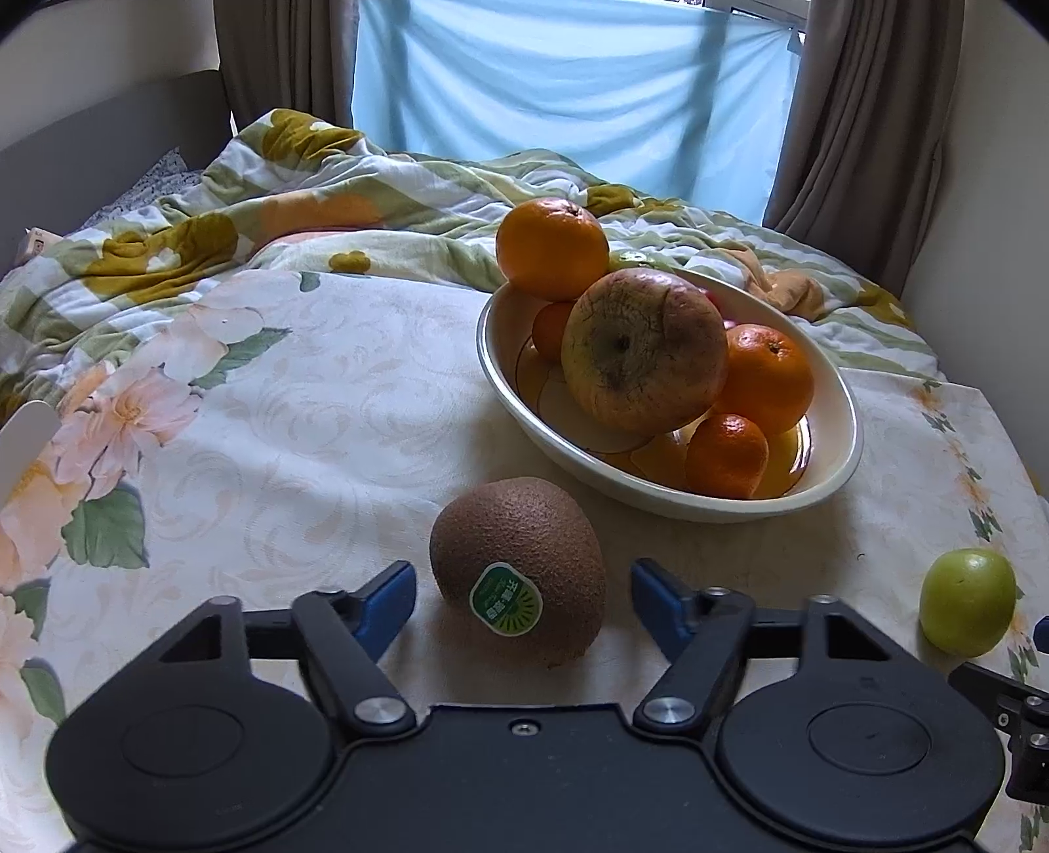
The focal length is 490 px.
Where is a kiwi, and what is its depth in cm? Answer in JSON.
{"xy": [515, 552], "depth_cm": 12.4}
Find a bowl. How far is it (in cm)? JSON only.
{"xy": [828, 434], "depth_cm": 21.2}
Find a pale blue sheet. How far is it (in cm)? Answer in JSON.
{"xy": [668, 99], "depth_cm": 106.4}
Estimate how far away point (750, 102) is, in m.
1.004
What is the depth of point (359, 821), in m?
0.041
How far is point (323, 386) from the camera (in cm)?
23.3
